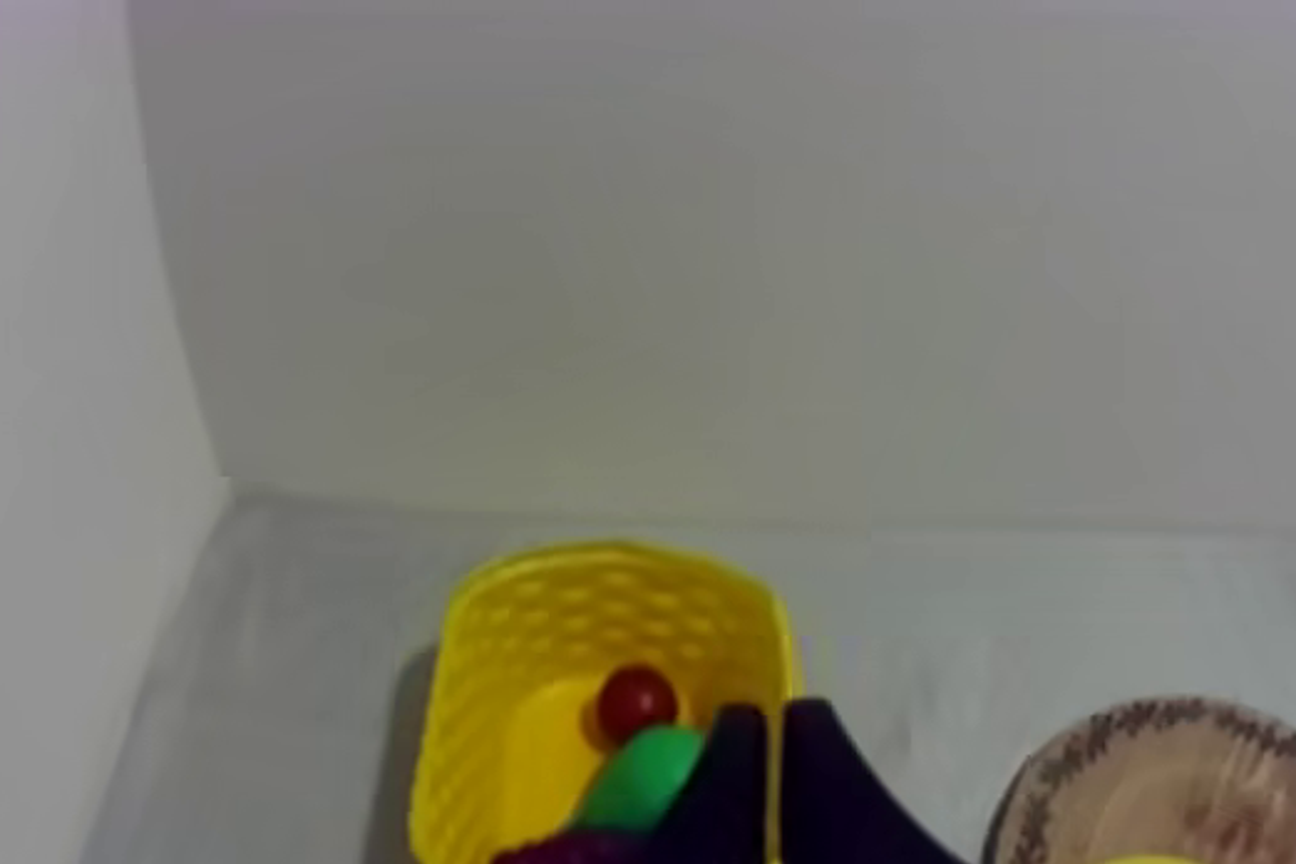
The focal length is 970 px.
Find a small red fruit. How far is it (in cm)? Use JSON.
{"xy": [639, 698], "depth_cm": 55.5}
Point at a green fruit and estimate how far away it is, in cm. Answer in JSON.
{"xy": [639, 783], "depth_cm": 49.6}
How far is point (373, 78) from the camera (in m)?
0.515
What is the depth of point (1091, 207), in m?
0.590
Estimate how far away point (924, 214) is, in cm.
59.1
